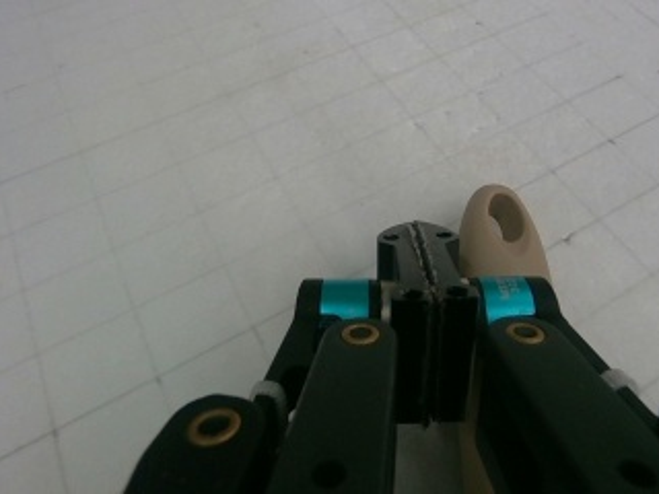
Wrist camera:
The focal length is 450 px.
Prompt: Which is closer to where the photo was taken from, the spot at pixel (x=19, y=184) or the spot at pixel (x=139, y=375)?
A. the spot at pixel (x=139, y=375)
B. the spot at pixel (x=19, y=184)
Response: A

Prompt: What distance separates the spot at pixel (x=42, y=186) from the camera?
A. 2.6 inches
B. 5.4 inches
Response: B

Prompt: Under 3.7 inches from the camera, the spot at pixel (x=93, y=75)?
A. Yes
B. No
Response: B

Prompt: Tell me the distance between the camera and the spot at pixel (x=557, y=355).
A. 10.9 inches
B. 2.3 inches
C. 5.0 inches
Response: B

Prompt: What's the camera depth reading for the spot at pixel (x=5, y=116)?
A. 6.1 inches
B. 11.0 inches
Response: A

